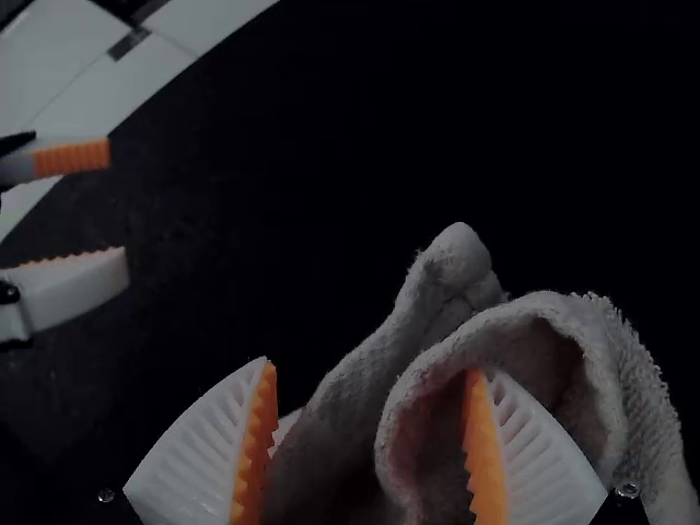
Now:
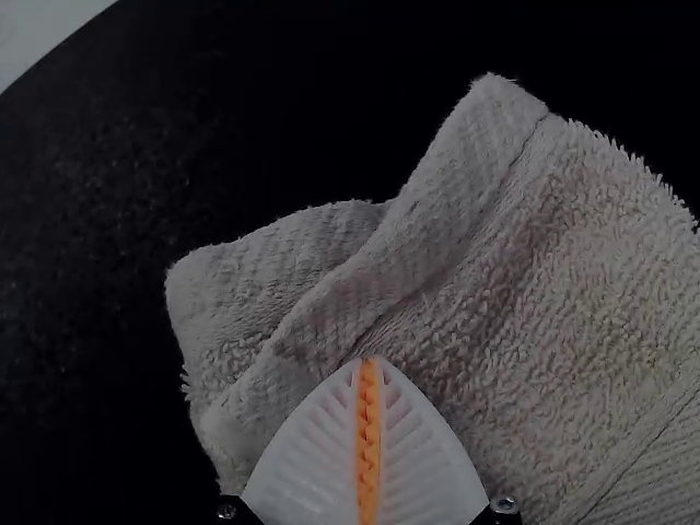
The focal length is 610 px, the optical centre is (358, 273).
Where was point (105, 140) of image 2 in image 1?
[150, 251]
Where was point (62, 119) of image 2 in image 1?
[108, 229]
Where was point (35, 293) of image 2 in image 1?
[116, 372]
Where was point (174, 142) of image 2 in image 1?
[205, 256]
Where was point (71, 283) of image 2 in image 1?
[144, 364]
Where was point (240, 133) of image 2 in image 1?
[252, 251]
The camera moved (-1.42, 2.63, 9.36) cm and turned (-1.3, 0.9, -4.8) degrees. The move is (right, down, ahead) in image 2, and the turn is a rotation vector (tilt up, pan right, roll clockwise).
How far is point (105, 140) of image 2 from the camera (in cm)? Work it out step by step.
Match in image 1: (150, 251)
Lens distortion: too large to triangulate
Depth by eye ≈ 22.9 cm
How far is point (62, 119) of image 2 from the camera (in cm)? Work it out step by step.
Match in image 1: (108, 229)
Lens distortion: too large to triangulate
Depth by eye ≈ 25.2 cm
